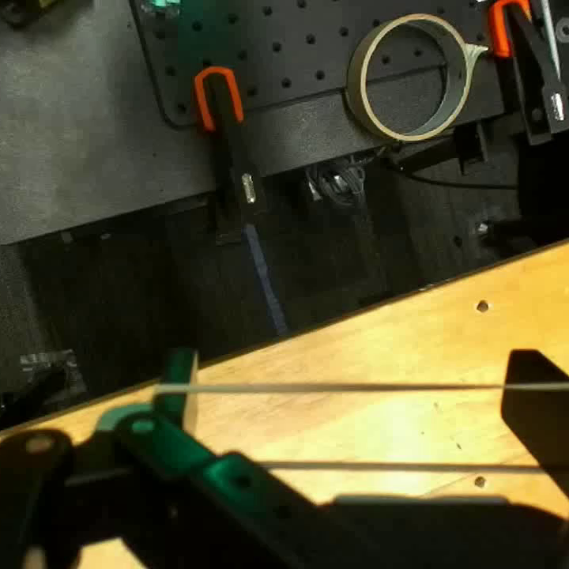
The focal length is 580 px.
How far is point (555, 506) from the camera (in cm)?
44.8
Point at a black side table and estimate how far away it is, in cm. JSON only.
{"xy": [51, 142], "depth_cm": 40.2}
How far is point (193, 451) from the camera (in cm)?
10.6
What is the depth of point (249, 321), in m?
1.217
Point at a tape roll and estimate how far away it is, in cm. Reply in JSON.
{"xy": [359, 79], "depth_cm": 40.5}
